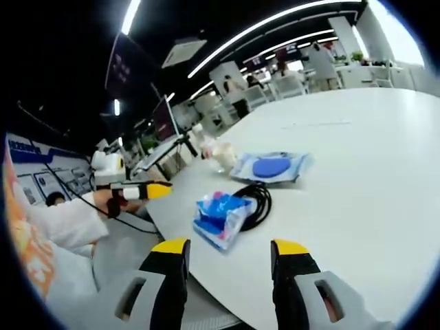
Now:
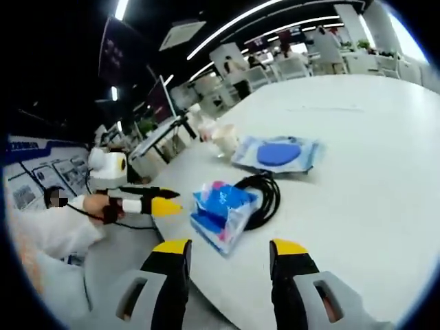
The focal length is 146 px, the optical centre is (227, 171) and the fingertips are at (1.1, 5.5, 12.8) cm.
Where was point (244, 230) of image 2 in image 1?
[240, 230]
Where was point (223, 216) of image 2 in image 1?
[223, 217]
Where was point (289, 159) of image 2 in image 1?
[280, 171]
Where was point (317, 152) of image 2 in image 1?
[303, 163]
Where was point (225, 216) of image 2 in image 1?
[224, 217]
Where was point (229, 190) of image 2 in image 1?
[228, 199]
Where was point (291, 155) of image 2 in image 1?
[281, 168]
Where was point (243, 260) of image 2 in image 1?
[240, 257]
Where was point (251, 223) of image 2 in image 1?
[246, 225]
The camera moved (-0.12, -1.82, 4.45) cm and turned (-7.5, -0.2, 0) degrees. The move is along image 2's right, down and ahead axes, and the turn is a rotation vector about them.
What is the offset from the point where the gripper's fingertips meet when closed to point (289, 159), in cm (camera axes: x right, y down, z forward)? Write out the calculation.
In image 1: (280, 171)
Lens distortion: small
Without the rotation = (280, 171) rotated by (7.5, 0.2, 0) degrees = (281, 152)
Disparity in x = 281 - 289 = -8 px, too small to triangulate
Depth ≈ 27.7 cm
Right of the camera ≈ 12.5 cm
Down from the camera ≈ -2.4 cm
From the fingertips = (right, down, depth) - fingertips = (12.5, -2.4, 27.7) - (1.1, 5.5, 12.8) = (11.4, -7.9, 14.9) cm
Between the fingers? no
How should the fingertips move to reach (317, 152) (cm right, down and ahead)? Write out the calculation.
In image 1: (303, 163)
Lens distortion: too large to triangulate
Depth ≈ 22.9 cm
Right of the camera ≈ 16.5 cm
Down from the camera ≈ -3.4 cm
From the fingertips = (right, down, depth) - fingertips = (16.5, -3.4, 22.9) - (1.1, 5.5, 12.8) = (15.4, -8.9, 10.1) cm
Between the fingers? no
